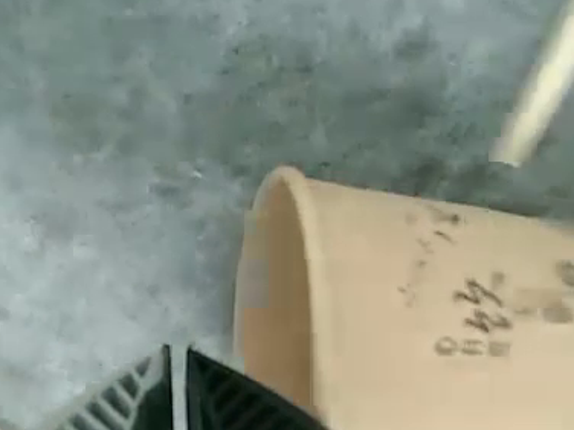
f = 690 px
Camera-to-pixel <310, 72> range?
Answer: 5.8 in.
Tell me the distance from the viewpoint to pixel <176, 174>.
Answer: 6.1 in.
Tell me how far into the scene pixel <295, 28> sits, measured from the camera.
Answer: 5.7 in.
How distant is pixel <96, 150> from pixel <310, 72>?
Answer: 1.9 in.
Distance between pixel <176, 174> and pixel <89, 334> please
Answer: 1.9 in.
